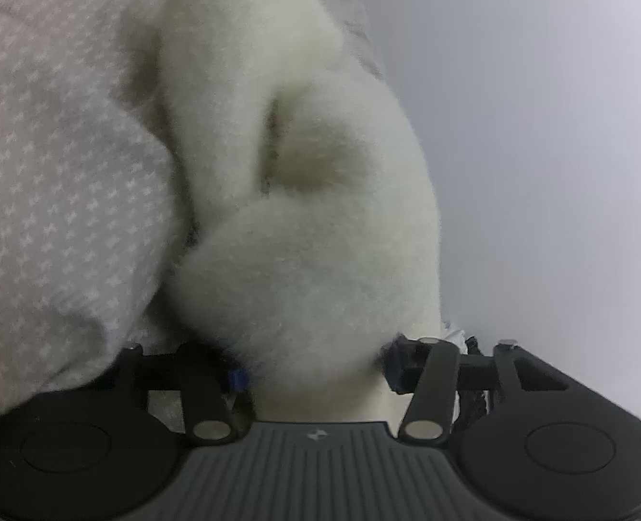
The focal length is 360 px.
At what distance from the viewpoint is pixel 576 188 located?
97.2cm

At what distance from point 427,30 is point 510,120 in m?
0.40

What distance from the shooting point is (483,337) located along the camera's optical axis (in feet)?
4.29

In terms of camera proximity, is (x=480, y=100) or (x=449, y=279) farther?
(x=449, y=279)

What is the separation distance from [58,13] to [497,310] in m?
1.43

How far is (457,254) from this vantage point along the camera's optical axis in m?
1.23

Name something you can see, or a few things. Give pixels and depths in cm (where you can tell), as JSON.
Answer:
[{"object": "fluffy white fleece garment", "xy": [291, 188]}, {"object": "plain pale grey wall", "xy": [560, 131], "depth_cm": 92.7}]

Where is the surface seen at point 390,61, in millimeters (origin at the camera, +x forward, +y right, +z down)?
(1044, 235, -658)

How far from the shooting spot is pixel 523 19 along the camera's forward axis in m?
0.82

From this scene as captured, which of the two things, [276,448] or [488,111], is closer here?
[276,448]

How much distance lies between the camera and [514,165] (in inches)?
40.82

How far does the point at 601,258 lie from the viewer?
39.84 inches

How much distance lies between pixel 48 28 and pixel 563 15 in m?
1.33

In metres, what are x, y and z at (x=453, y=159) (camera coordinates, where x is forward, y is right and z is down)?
(1.109, 0.444, -0.334)

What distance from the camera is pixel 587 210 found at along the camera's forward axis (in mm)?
979

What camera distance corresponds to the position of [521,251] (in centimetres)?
113.3

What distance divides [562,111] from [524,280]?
61.8cm

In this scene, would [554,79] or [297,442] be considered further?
[554,79]
